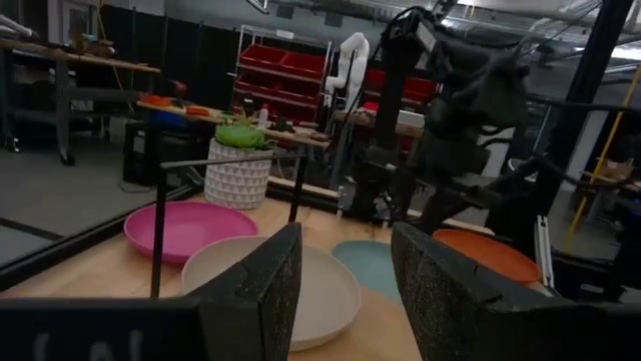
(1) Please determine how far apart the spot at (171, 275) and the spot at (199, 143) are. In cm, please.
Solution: 303.4
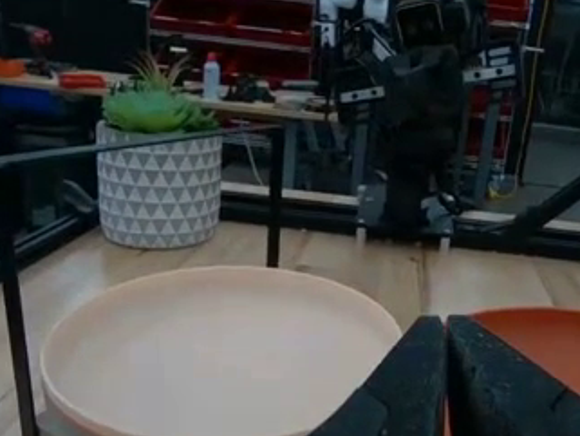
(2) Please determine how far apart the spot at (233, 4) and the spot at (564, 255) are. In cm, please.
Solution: 350.7
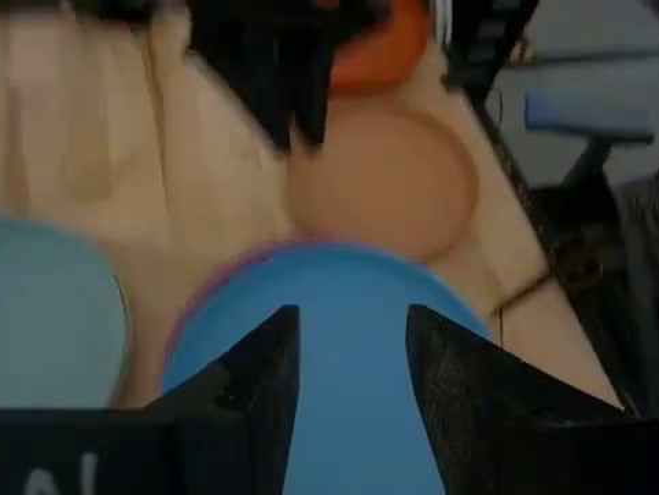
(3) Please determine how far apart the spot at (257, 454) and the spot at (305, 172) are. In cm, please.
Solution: 38.1
